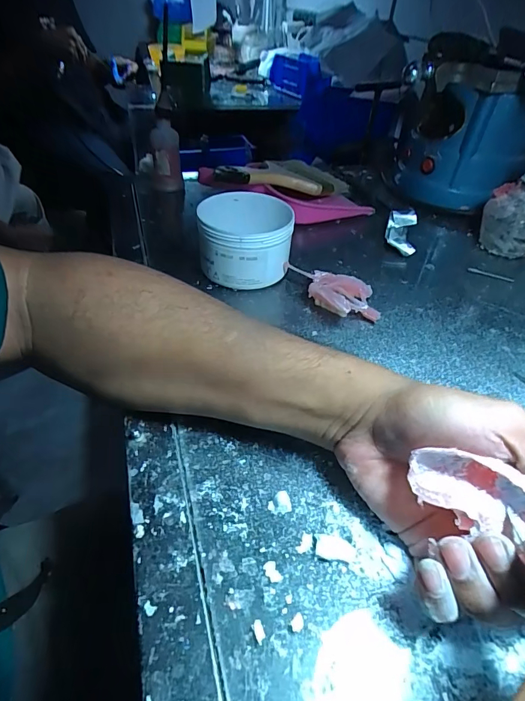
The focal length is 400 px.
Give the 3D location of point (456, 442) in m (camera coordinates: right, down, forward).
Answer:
(0.088, 0.041, 0.180)

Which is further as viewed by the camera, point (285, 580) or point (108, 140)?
point (108, 140)

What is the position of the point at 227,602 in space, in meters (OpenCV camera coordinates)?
(-0.017, 0.124, 0.196)

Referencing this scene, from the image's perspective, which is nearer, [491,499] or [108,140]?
[491,499]

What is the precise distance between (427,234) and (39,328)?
435mm

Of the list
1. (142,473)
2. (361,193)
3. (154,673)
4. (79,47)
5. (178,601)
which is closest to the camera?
(154,673)

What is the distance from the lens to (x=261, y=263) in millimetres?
368

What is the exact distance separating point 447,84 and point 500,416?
18.17 inches

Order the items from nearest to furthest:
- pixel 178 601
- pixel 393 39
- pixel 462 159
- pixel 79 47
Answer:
pixel 178 601, pixel 462 159, pixel 393 39, pixel 79 47

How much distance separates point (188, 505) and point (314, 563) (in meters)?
0.077

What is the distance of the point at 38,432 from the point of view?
1.162m

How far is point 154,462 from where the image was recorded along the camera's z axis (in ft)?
0.819

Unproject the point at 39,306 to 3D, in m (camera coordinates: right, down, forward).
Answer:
(-0.133, -0.026, 0.237)

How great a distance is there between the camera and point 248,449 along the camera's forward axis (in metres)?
0.258

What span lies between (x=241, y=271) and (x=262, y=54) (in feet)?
4.177

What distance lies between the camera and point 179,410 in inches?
10.21

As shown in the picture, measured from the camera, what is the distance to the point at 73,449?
1.159 metres

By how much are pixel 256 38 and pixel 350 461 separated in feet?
4.800

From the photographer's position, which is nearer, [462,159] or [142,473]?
[142,473]

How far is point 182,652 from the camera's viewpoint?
18.1 centimetres

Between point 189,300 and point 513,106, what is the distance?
0.464m

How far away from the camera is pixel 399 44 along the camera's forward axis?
81.9cm

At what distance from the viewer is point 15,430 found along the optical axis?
1.152m
